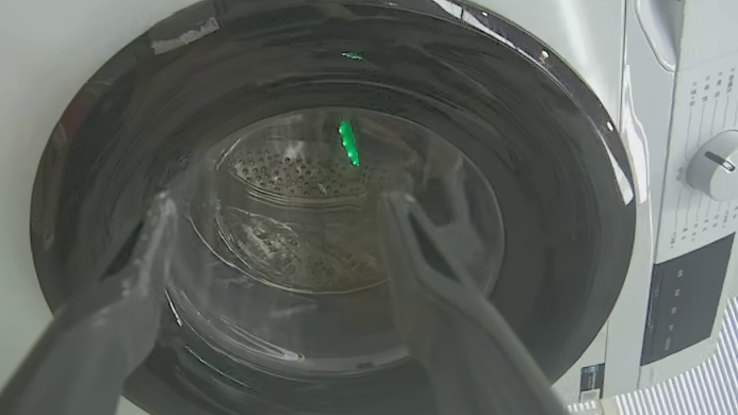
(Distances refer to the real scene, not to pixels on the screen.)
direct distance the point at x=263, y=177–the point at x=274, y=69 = 136 mm
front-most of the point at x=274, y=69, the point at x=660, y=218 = the point at x=274, y=69
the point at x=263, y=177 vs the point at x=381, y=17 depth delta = 132 mm
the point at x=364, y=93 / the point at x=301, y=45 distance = 60 mm
